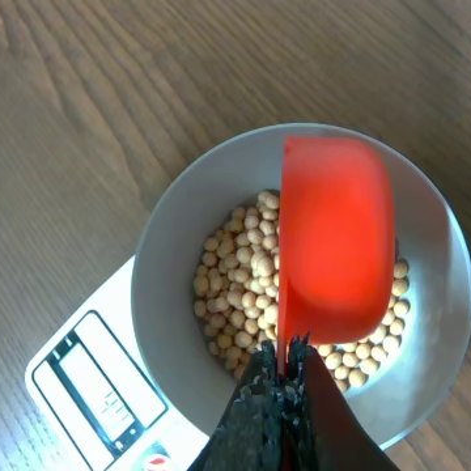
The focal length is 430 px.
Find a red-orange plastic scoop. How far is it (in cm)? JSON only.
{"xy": [335, 213], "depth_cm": 10.7}
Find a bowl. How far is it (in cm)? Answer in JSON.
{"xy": [237, 169], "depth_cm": 17.5}
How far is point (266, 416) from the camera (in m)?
0.071
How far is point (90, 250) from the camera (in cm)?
25.7
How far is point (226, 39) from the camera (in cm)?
27.1
